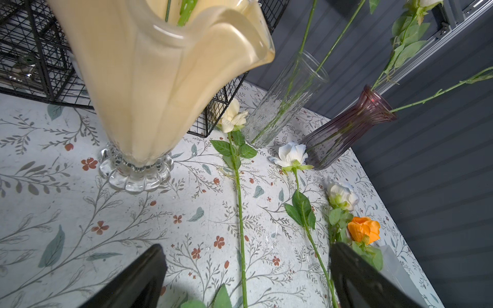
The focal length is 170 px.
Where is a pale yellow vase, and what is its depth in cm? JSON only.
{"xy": [149, 88], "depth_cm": 11.2}
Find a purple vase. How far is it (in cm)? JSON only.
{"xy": [344, 130], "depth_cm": 42.2}
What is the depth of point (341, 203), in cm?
42.0
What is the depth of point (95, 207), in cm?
20.1
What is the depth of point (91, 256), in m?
0.179
